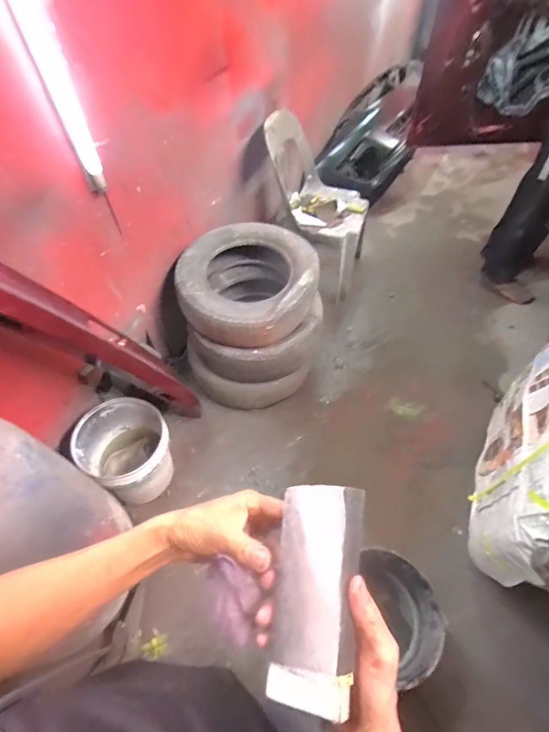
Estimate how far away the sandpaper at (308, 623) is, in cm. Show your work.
Opposite edges: (322, 485), (307, 731)
True size ≈ 21.8 cm
Size in pixels = √((322 - 307)² + (731 - 485)²) = 246 px
Focal length ≈ 380 px
Distance = focal length × true size / size in pixels = 380 × 21.8 / 246 = 33.7 cm
